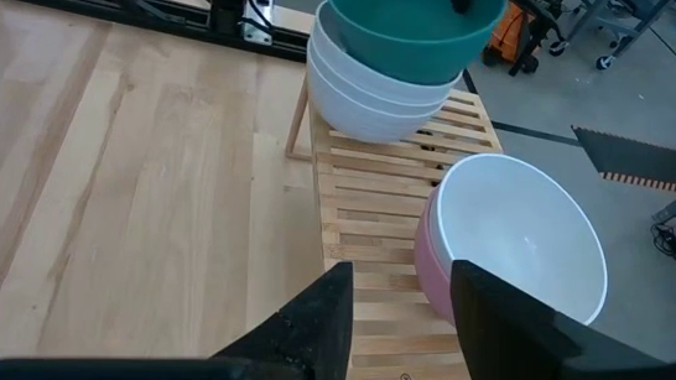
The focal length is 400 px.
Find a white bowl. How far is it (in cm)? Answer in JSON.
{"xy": [510, 224], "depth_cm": 35.4}
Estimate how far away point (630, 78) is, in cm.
370.1
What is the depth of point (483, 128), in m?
0.54
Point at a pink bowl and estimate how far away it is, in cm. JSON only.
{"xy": [432, 277], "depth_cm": 29.1}
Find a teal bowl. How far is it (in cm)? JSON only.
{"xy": [411, 11], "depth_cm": 39.9}
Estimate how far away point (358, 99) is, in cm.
36.7
